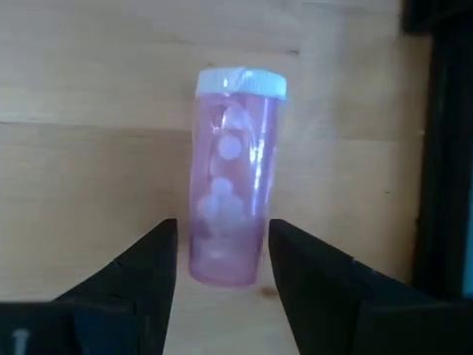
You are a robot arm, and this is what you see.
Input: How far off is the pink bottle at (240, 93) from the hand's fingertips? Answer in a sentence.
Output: The pink bottle at (240, 93) is located 4.6 centimeters from the end effector's fingertips.
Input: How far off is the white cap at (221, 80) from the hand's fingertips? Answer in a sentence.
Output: The white cap at (221, 80) is located 5.0 centimeters from the end effector's fingertips.
